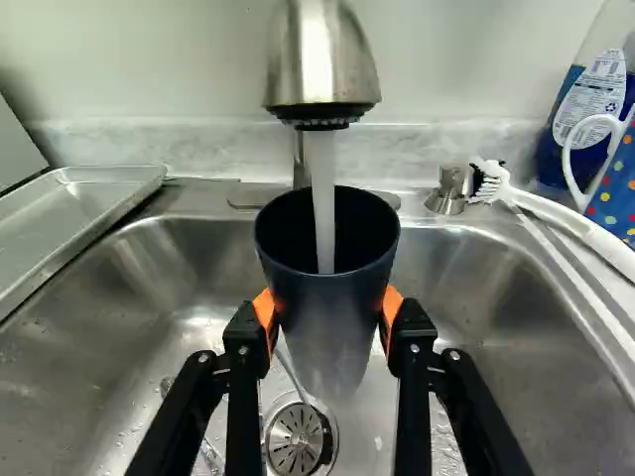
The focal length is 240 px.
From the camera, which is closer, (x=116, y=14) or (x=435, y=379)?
(x=435, y=379)

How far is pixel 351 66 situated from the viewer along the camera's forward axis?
3.47 inches

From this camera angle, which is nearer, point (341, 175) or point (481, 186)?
point (481, 186)

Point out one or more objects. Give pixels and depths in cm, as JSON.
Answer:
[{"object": "stainless steel sink", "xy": [462, 288], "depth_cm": 33.3}, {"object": "small metal knob", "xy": [448, 189], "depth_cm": 32.0}, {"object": "brushed metal faucet", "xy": [323, 60], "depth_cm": 8.7}]

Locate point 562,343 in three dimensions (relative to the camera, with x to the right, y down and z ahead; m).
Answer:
(0.224, 0.089, 0.218)

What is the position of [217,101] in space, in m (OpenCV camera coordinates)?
(-0.174, -0.239, 0.377)

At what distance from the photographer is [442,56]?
0.316 meters

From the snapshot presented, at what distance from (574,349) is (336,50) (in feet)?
0.980

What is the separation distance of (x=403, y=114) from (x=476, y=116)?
10.9cm

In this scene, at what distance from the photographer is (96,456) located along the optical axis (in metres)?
0.279

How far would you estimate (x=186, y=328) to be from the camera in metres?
0.409

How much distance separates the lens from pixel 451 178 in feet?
1.017

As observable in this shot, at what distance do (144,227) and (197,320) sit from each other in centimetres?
18.2

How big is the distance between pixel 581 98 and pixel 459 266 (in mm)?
245

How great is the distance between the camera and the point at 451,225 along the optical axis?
31.2 cm

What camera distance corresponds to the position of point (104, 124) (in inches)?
15.34

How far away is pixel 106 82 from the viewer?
368 millimetres

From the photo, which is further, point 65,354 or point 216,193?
point 216,193
